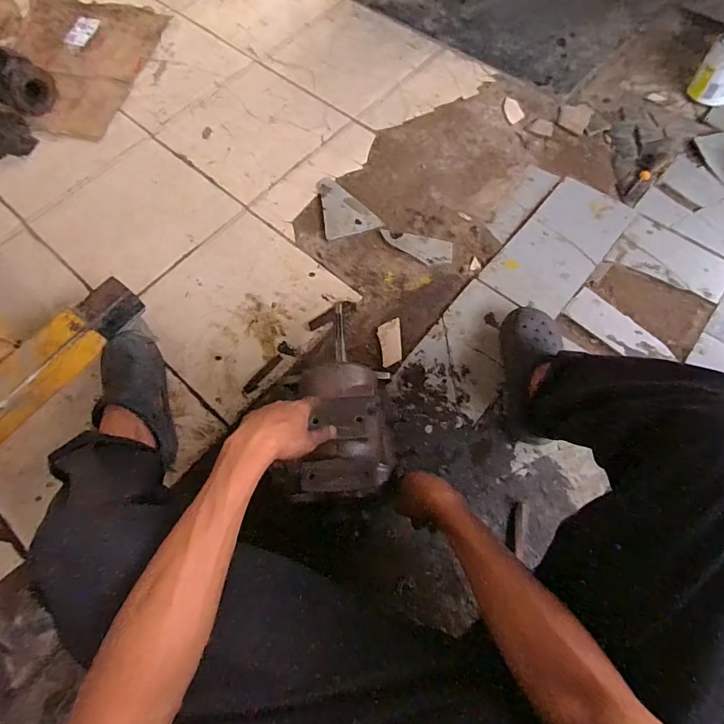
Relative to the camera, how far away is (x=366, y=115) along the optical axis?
121.5 cm

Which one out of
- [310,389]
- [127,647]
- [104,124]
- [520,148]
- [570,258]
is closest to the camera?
[127,647]

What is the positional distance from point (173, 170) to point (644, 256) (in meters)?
1.18

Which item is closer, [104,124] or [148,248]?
[148,248]

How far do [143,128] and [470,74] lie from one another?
93.6 centimetres

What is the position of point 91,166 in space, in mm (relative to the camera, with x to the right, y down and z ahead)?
(-731, -528, 1188)

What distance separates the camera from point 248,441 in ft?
1.48

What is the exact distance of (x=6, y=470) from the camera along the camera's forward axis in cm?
86.1

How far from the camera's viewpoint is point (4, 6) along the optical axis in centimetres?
142.2

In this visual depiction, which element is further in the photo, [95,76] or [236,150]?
[95,76]

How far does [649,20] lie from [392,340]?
1.32 m

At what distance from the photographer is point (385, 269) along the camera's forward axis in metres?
1.02

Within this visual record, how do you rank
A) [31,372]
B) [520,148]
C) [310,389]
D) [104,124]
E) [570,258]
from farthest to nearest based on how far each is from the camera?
1. [104,124]
2. [520,148]
3. [570,258]
4. [31,372]
5. [310,389]

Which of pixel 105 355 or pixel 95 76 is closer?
pixel 105 355

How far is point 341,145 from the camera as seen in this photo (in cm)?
116.6

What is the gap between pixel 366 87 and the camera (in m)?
1.26

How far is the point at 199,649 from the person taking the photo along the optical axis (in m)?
0.36

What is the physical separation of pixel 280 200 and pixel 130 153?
476mm

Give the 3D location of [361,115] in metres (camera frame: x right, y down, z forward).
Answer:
(-0.001, -0.684, 1.218)

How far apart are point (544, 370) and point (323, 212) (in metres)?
0.64

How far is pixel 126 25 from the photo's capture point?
1.39 metres

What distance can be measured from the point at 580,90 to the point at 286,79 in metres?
0.83

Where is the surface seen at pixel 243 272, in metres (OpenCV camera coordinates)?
(-0.277, -0.209, 1.025)
